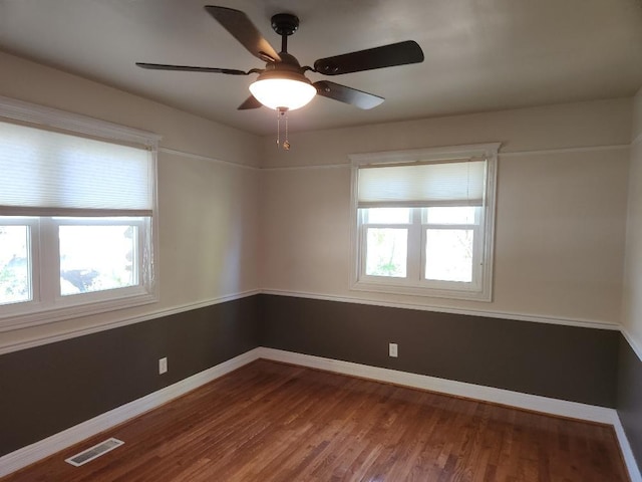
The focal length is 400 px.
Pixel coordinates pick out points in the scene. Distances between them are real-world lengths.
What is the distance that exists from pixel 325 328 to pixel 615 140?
121 inches

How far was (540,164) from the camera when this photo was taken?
3338 millimetres

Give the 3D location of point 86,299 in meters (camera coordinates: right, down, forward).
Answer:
(-1.70, 0.43, 2.91)

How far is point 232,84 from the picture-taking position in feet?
9.48

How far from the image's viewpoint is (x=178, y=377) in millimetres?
3633

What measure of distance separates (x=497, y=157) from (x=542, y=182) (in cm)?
42

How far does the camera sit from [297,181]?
445cm

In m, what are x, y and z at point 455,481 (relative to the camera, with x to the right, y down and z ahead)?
(0.84, 1.49, 2.49)

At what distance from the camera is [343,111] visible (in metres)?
3.57

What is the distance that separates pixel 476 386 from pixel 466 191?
1.76 meters

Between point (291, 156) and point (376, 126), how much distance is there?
1025 millimetres

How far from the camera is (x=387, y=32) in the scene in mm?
2055

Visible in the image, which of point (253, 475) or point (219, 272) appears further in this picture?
point (219, 272)

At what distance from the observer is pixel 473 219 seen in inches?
142

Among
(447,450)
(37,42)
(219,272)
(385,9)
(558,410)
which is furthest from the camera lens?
(219,272)

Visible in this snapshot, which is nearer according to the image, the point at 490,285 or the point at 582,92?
the point at 582,92

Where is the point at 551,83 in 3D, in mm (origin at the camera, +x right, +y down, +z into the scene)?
(1601, -1092, 2791)

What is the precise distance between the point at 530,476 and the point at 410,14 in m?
2.78

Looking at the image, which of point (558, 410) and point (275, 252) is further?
point (275, 252)

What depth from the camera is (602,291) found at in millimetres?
3166

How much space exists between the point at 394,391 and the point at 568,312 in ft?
5.43

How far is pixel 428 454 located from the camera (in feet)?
9.09

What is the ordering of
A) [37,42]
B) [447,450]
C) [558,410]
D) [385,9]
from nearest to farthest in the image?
[385,9], [37,42], [447,450], [558,410]
